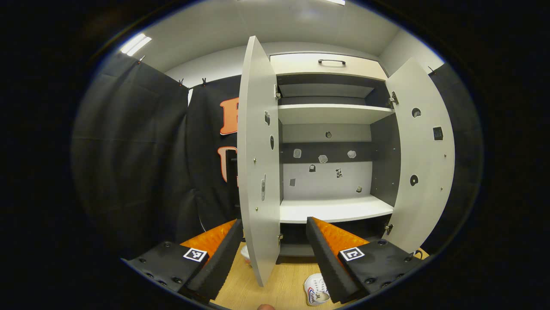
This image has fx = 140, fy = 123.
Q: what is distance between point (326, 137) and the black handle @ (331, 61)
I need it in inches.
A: about 16.2 in
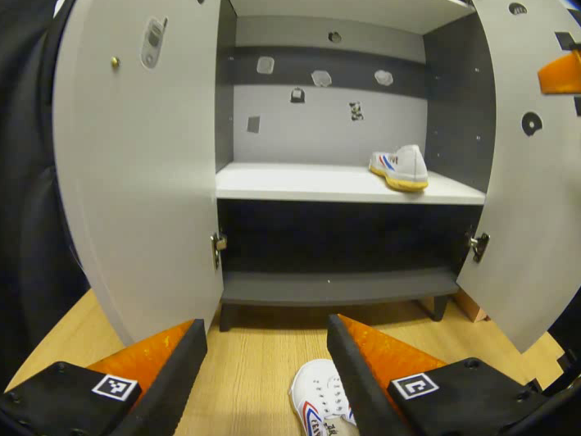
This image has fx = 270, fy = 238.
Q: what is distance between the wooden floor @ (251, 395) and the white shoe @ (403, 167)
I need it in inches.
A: about 17.9 in
